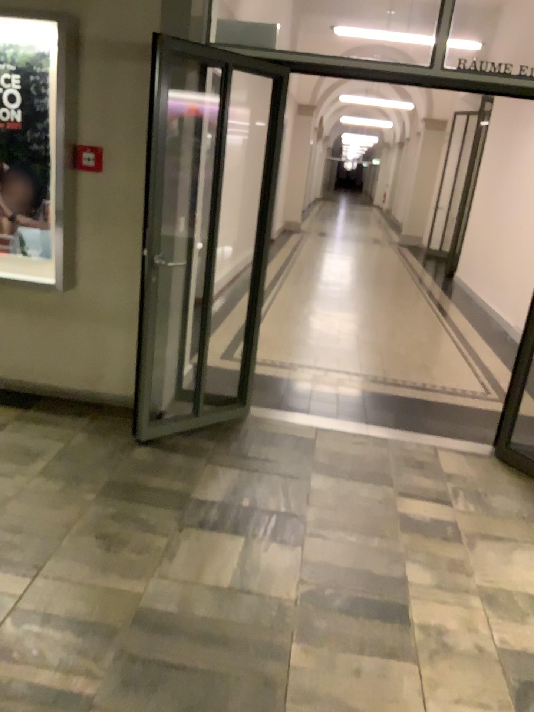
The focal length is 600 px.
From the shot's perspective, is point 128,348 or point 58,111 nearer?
point 58,111

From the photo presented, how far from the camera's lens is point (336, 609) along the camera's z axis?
2.32 m

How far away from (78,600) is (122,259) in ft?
6.62

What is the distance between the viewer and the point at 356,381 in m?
4.76

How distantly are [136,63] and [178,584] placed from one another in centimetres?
267

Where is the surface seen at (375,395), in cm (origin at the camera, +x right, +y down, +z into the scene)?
(83, 36, 454)

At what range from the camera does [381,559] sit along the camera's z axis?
104 inches

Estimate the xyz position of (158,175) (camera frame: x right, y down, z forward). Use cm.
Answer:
(-55, -88, 304)

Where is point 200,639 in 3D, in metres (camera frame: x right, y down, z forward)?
(-0.23, 1.02, 2.09)

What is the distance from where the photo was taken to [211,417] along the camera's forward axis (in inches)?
146

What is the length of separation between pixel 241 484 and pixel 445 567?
1064 mm

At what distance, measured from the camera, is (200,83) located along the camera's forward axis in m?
3.41

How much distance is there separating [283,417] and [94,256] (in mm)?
1570

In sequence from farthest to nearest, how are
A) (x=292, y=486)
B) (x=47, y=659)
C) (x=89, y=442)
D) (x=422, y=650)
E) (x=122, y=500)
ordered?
(x=89, y=442), (x=292, y=486), (x=122, y=500), (x=422, y=650), (x=47, y=659)

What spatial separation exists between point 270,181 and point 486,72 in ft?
4.31

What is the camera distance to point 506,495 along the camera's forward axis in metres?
3.31

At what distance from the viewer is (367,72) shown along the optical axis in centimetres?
335

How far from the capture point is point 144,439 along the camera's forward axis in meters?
3.40

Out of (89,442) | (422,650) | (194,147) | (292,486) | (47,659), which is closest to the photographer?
(47,659)

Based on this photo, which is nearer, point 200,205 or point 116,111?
point 116,111

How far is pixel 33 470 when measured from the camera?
302cm

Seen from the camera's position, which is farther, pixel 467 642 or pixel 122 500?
pixel 122 500

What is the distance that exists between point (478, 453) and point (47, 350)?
2815mm
